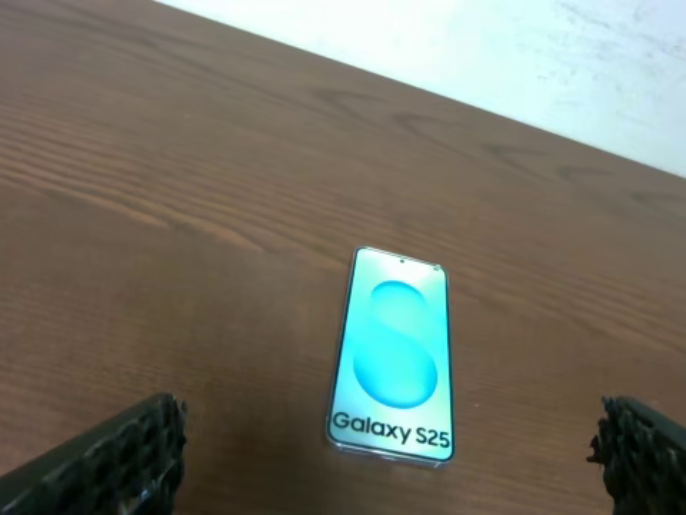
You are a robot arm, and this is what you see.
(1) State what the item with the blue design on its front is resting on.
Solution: It is resting on a brown wood-grain surface.
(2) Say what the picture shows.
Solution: A small phone-shaped item labelled Galaxy S25 lies on a dark brown wood-grain surface, with black textured gripper fingers at the lower corners.
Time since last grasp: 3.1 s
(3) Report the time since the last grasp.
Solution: The time since the last grasp is 3.1 s.
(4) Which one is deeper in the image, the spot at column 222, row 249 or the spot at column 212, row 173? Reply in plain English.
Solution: The spot at column 212, row 173 is further away.
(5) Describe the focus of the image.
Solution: Slightly soft and grainy.
